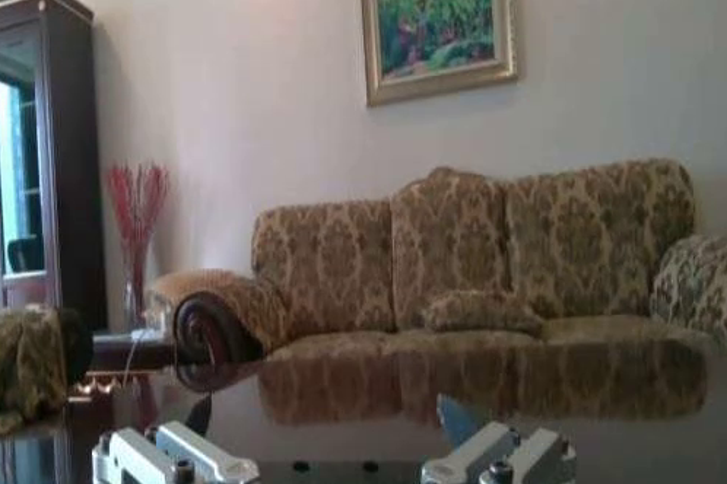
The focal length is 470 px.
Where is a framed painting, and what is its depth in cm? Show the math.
Position in the image: (438, 9)
Edges: (362, 16), (513, 7)
Span in pixels = sqrt((513 - 362)**2 + (16 - 7)**2) = 151 px
Actual span ~ 80.0 cm
Distance from the camera = focal length * actual span / span in pixels = 470 * 80.0 / 151 = 249.0 cm
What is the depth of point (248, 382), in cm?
119.9
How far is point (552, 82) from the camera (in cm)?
244.7
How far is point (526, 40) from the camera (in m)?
2.479
